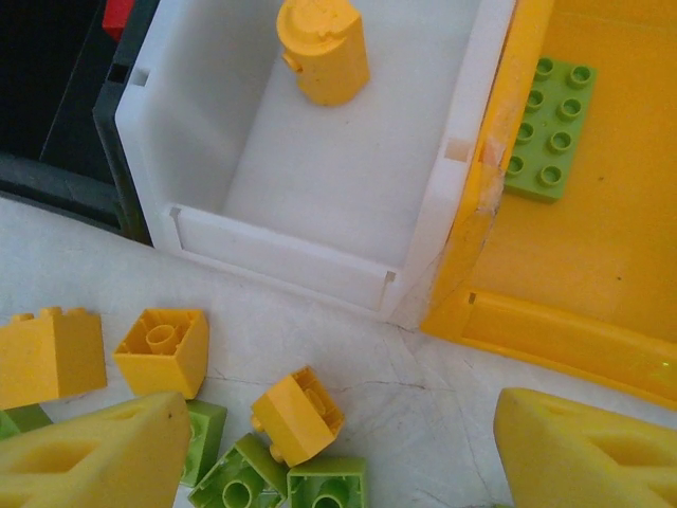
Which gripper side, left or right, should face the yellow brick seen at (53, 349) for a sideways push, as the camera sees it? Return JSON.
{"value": "left"}
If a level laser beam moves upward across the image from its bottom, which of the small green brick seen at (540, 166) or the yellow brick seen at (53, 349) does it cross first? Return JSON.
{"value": "the yellow brick"}
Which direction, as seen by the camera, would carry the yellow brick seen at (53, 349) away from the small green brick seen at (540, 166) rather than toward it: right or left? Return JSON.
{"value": "left"}
